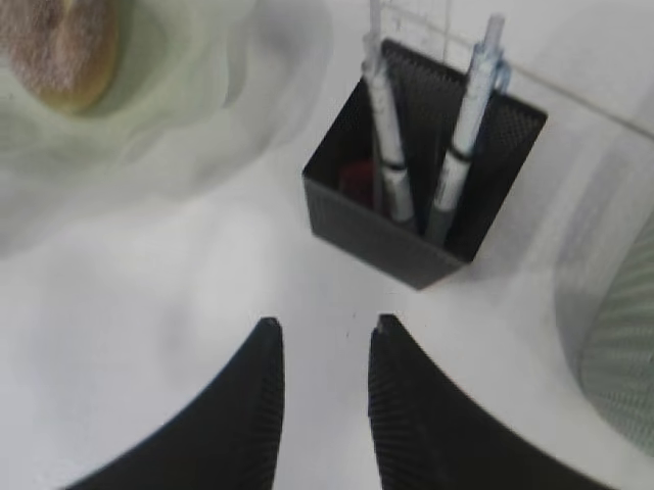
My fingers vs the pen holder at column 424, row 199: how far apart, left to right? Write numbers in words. six centimetres right
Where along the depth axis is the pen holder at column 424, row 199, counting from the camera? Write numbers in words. twenty-seven centimetres
